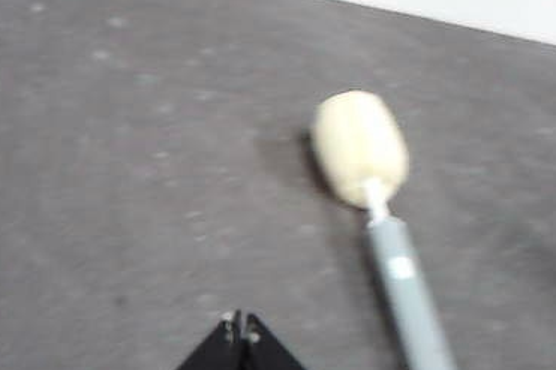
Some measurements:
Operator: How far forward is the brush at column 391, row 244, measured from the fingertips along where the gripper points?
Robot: 22.8 centimeters.
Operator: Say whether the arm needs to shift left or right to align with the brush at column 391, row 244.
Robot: Right.
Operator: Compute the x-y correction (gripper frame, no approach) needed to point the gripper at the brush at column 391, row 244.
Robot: Right: 8.4 centimeters, down: 8.3 centimeters.
